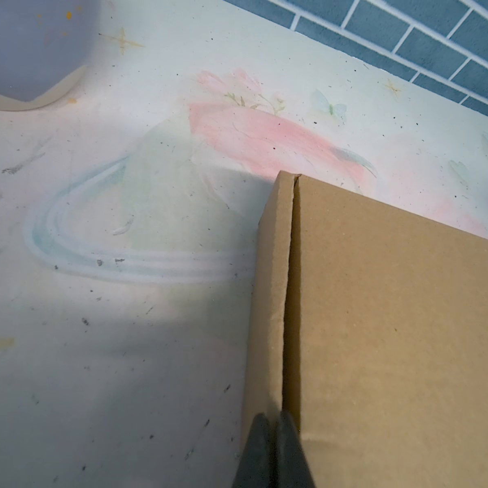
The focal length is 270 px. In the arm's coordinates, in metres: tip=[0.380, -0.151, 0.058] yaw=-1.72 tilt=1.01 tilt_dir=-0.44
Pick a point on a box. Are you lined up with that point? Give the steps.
Box: at (444, 358)
Going straight down, the gripper lands at: (230, 415)
Error right in the picture ≈ 0.078 m
Error up in the picture ≈ 0.021 m
Picture right, in the arm's axes = (cos(yaw), sin(yaw)) = (cos(-1.72), sin(-1.72)) = (-0.149, -0.989)
Picture up, in the arm's axes = (-sin(yaw), cos(yaw)) = (0.989, -0.149)
Move = error right · picture right + error up · picture up = 0.078 · (-0.149, -0.989) + 0.021 · (0.989, -0.149) = (0.009, -0.080) m
Goal = tip + move = (0.380, -0.151) + (0.009, -0.080) = (0.389, -0.231) m
Distance to move = √(0.009² + (-0.080)²) = 0.081 m
Lined up (within 0.02 m)? 0.081 ≥ 0.02, so no
